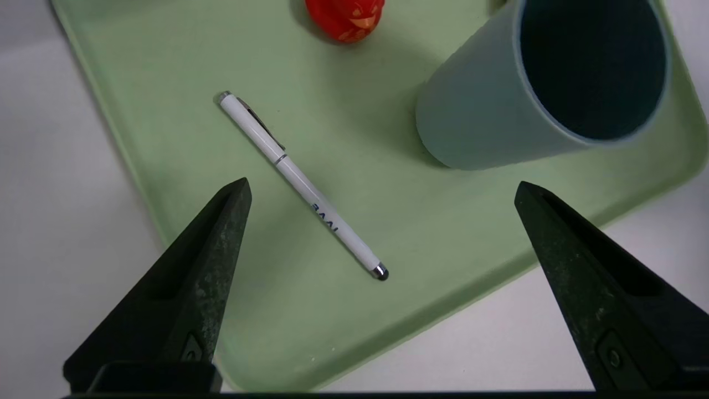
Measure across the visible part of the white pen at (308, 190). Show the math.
Physical size ~ 14.0 cm
Edge pixels: (222, 93), (387, 278)
Size in pixels = sqrt((387 - 222)**2 + (278 - 93)**2) = 248 px
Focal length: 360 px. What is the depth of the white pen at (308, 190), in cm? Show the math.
Distance from the camera = focal length * physical size / size in pixels = 360 * 14.0 / 248 = 20.3 cm
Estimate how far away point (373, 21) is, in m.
0.196
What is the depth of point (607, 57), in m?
0.154
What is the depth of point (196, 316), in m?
0.077
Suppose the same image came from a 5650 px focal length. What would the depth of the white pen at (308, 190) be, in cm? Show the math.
Distance from the camera = focal length * physical size / size in pixels = 5650 * 14.0 / 248 = 319.0 cm
